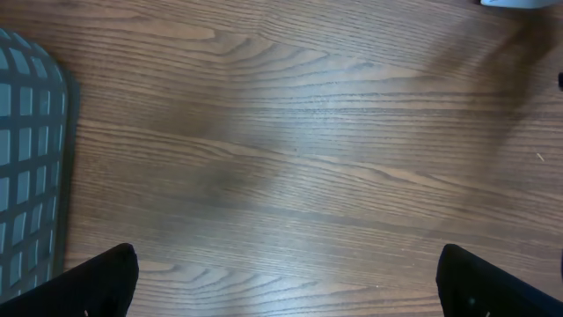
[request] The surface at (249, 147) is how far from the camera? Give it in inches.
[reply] The camera is 13.5 inches from the surface at (249, 147).
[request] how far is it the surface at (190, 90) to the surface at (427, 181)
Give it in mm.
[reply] Somewhere around 315 millimetres.
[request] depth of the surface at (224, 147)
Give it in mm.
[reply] Maybe 340 millimetres.
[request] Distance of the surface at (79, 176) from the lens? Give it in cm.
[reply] Somewhere near 33.3 centimetres.
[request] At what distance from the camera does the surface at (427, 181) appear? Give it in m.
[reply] Depth: 0.367 metres.
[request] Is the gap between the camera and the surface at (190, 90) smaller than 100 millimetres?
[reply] no
